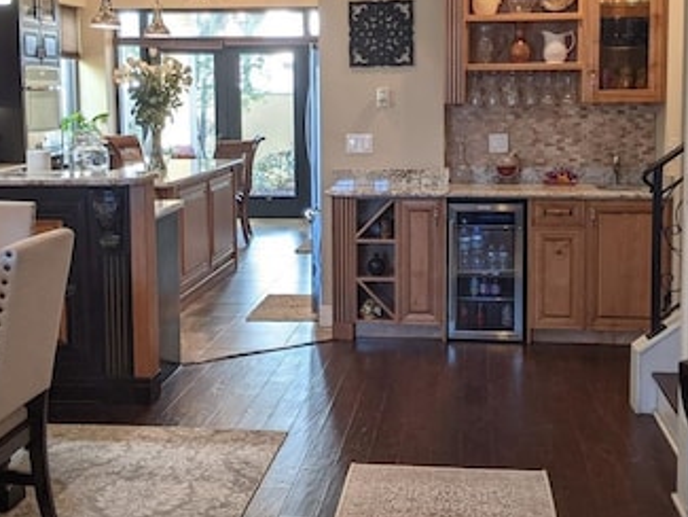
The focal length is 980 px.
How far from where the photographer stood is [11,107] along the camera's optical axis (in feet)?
26.1

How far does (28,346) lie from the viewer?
325cm

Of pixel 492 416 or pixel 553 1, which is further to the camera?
pixel 553 1

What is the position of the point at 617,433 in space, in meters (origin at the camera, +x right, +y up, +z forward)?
(1.24, -0.79, 4.50)

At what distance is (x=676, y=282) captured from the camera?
231 inches

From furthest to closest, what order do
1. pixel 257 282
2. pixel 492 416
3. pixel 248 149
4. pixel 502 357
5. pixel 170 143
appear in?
1. pixel 170 143
2. pixel 248 149
3. pixel 257 282
4. pixel 502 357
5. pixel 492 416

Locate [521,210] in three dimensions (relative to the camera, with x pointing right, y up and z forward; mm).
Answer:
(1090, 294, 5986)

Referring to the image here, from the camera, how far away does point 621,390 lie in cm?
512

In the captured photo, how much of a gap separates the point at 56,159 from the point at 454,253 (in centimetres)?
285

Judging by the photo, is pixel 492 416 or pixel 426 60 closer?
pixel 492 416

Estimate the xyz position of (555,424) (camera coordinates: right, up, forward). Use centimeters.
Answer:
(99, -77, 462)

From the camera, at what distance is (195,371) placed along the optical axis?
18.1ft

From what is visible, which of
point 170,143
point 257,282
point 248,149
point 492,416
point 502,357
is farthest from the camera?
point 170,143

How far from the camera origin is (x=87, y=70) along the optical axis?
10.6 meters

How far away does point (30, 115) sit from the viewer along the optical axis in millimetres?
8101

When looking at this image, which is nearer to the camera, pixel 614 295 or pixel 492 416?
pixel 492 416

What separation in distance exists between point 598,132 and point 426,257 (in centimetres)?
151

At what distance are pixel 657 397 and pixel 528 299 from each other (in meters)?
1.43

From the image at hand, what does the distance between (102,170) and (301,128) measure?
641 centimetres

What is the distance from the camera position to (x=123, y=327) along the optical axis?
493 centimetres

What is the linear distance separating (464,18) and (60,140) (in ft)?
13.8

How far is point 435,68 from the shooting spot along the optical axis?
626 centimetres

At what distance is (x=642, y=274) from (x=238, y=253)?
4.28m
